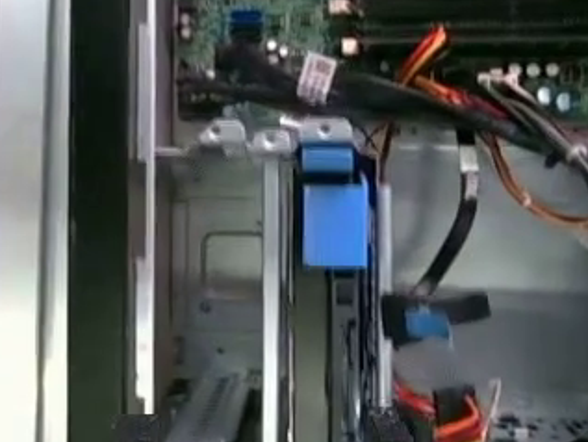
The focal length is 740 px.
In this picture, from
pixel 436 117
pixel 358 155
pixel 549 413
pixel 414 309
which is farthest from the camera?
pixel 549 413

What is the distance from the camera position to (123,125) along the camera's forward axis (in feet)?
0.751

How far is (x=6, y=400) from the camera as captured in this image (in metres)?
0.411

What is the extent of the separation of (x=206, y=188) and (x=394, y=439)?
0.272 metres

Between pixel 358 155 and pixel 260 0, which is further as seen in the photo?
pixel 260 0

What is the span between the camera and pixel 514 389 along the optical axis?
0.405m

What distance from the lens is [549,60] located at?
0.375 meters

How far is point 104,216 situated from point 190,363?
0.627 ft

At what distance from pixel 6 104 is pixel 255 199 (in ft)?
0.497

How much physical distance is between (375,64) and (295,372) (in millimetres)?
181

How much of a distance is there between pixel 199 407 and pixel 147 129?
152 millimetres

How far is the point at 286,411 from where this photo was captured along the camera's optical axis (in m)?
0.254

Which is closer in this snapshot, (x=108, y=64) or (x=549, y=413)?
(x=108, y=64)

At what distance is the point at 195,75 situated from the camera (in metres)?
0.367

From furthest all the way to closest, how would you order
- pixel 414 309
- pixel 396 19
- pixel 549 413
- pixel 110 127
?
pixel 549 413 > pixel 396 19 > pixel 110 127 > pixel 414 309

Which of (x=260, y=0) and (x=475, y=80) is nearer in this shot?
(x=475, y=80)

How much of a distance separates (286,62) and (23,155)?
0.157 metres

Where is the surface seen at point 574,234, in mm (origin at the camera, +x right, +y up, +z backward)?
(144, -6, -399)

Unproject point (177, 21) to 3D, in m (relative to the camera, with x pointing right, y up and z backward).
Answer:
(-0.061, 0.103, -0.371)

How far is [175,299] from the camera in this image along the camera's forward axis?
40.0cm

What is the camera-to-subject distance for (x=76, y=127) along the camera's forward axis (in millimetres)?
227

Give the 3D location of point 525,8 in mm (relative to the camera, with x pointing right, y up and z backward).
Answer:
(114, 106, -369)

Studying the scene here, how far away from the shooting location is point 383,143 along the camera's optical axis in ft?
1.090
